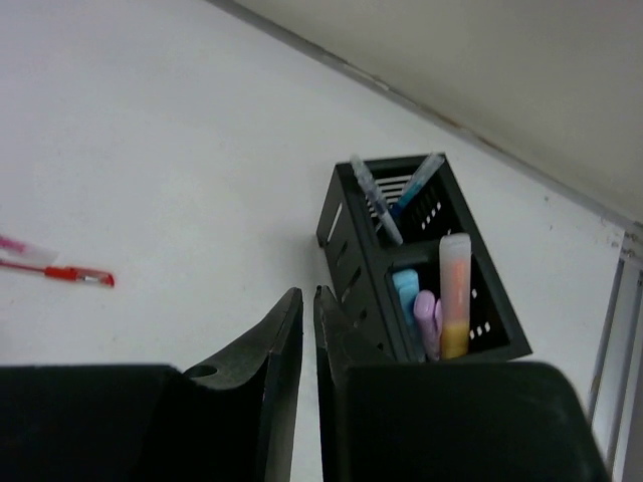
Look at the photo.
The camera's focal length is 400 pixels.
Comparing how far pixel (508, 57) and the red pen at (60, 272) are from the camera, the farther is pixel (508, 57).
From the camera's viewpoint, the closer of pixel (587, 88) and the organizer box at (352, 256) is the organizer box at (352, 256).
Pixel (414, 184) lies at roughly 356 mm from the camera.
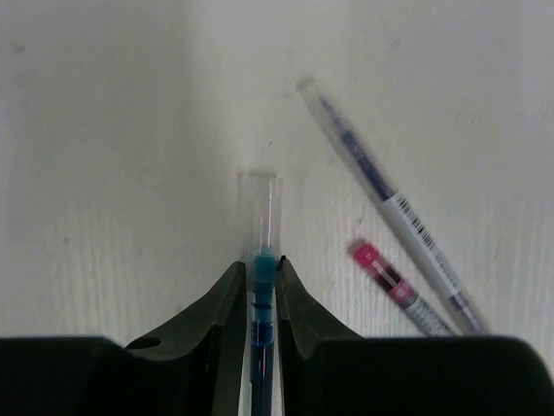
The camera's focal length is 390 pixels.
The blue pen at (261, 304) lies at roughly 147 mm from the camera.
